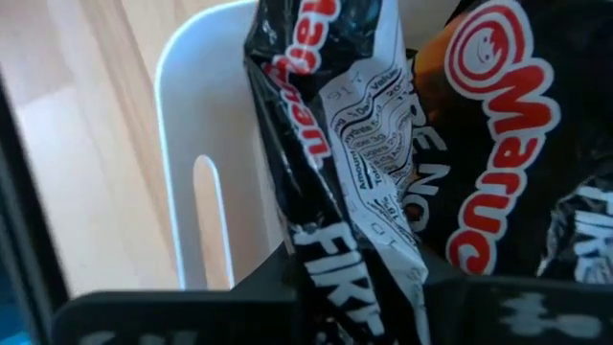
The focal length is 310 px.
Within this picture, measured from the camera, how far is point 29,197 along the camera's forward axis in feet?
0.612

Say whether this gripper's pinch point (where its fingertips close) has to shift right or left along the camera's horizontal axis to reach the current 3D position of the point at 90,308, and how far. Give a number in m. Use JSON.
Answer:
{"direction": "left", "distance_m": 0.036}

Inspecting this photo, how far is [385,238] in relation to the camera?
0.216ft

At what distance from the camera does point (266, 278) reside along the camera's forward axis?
61 mm

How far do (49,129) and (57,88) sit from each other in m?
0.026

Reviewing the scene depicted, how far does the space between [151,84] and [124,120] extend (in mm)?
26

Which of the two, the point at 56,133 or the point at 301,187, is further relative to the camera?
the point at 56,133

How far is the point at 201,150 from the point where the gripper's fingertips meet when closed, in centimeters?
7.3

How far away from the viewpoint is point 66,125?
0.613ft

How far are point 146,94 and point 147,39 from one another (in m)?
0.033

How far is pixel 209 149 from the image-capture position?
0.475ft

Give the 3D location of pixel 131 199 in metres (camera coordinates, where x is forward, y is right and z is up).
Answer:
(0.179, -0.100, -0.016)

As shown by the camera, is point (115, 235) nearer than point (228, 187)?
No

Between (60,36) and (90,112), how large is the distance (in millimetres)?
53

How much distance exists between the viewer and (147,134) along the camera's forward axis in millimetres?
179

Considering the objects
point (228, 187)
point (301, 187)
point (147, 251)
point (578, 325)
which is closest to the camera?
point (578, 325)

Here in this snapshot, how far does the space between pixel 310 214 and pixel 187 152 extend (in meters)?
0.100

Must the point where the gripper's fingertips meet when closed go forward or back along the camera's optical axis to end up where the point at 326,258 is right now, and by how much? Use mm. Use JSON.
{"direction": "back", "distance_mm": 51}

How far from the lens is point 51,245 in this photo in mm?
185

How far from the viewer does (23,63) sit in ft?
0.633

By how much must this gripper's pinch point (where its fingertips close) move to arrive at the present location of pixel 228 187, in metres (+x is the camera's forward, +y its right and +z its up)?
(0.037, -0.047, 0.012)

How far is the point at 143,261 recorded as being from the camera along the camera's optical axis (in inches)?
6.93

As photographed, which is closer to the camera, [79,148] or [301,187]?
[301,187]

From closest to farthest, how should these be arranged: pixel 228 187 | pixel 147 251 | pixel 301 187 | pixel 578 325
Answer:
pixel 578 325, pixel 301 187, pixel 228 187, pixel 147 251

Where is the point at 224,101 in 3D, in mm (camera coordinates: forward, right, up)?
(146, -38, 33)

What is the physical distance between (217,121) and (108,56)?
0.098m

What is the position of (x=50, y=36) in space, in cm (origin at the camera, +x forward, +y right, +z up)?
(19.1, -15.8, 8.4)
